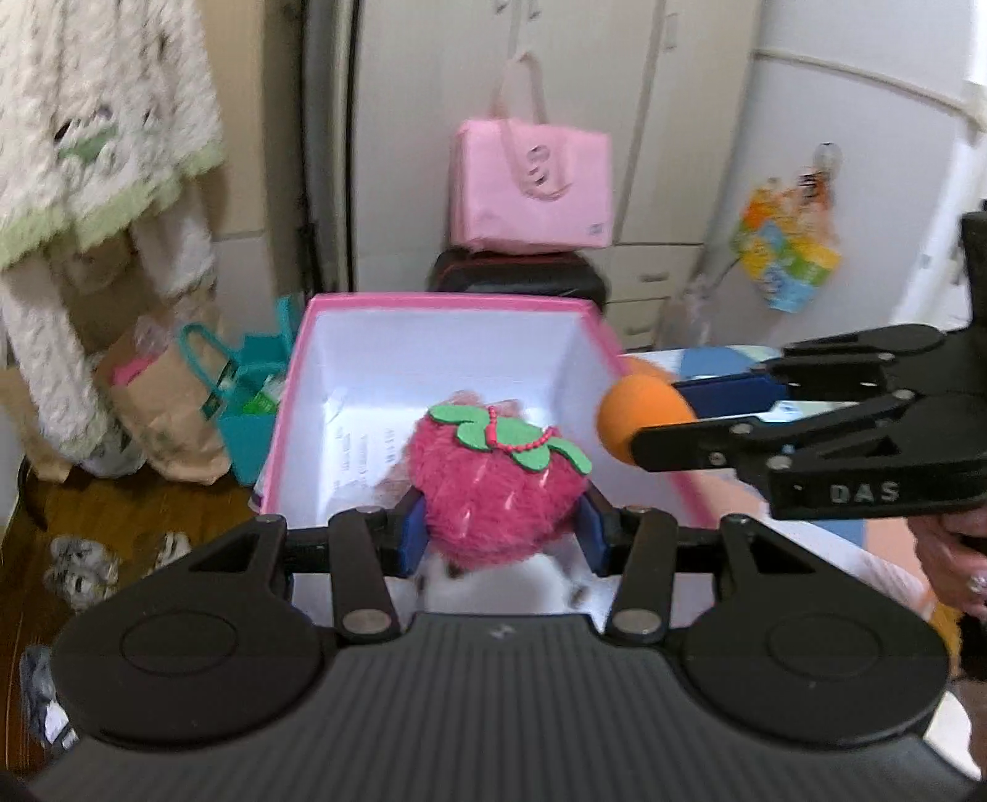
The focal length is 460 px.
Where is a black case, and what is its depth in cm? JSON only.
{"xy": [461, 271], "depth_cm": 89.2}
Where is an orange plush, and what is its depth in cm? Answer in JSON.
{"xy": [646, 399], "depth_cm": 18.1}
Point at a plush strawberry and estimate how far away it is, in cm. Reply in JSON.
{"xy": [501, 483], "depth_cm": 13.3}
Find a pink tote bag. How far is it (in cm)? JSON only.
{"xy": [529, 187], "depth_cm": 85.7}
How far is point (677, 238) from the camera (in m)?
1.227
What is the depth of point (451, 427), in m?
0.151
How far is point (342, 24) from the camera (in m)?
0.626
